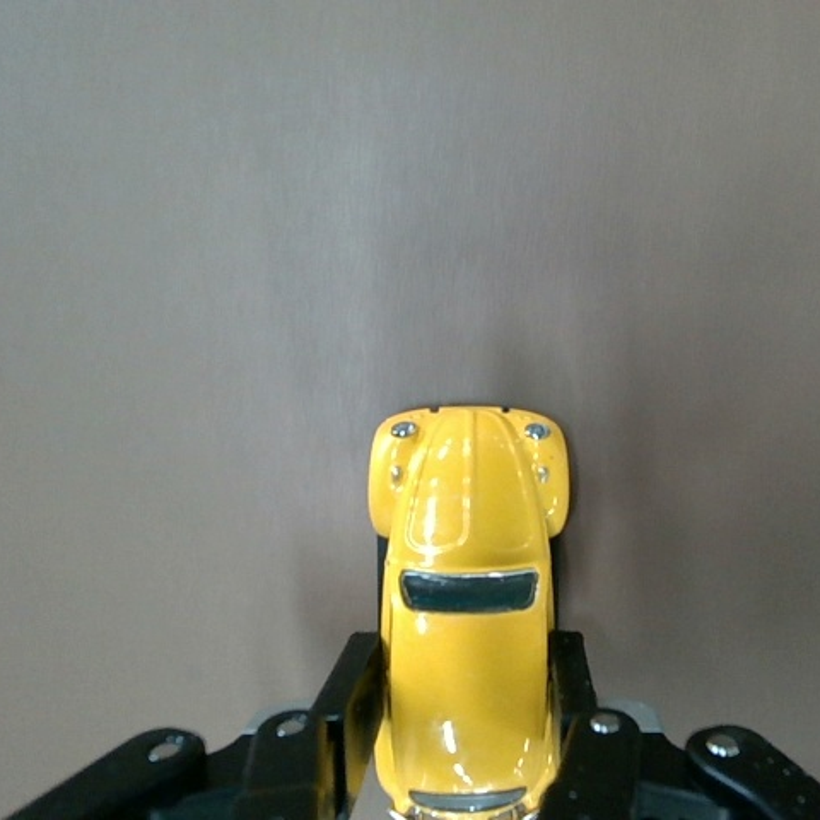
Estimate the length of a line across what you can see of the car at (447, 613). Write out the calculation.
Actual size ~ 4.0 cm
Opposite edges: (380, 613), (554, 613)
Size in the image = 554 - 380 = 174 px
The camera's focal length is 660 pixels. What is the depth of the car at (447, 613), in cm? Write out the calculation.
Depth = focal length * actual size / size in the image = 660 * 4.0 / 174 = 15.2 cm
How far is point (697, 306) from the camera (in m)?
0.167
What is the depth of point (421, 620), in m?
0.145
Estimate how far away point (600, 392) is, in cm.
16.9
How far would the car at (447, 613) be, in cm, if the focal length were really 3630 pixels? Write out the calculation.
Depth = focal length * actual size / size in the image = 3630 * 4.0 / 174 = 83.4 cm
